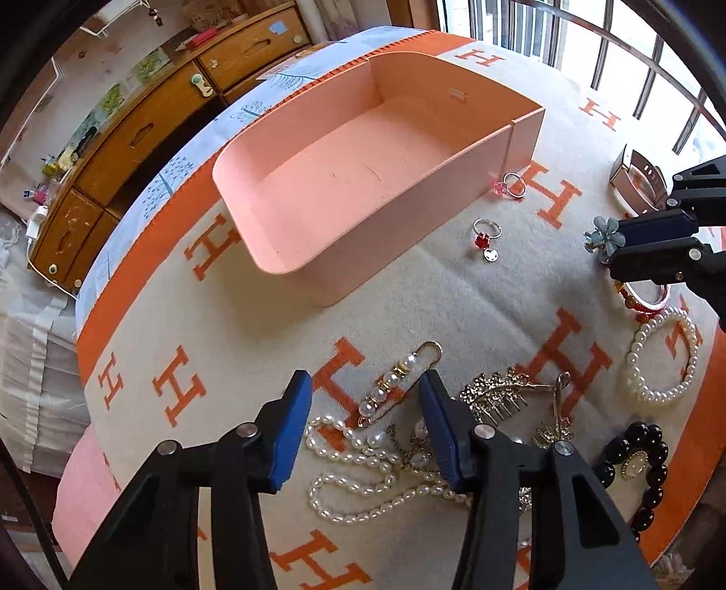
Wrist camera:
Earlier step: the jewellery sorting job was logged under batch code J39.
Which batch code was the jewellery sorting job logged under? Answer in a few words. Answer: J39
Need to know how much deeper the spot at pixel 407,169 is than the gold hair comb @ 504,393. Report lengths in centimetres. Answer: I'd say 4.8 centimetres.
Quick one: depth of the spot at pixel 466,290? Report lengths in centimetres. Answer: 13.4 centimetres or so.
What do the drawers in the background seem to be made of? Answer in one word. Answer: Wood
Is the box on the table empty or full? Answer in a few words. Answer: Empty
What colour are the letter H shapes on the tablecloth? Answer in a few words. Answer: Orange
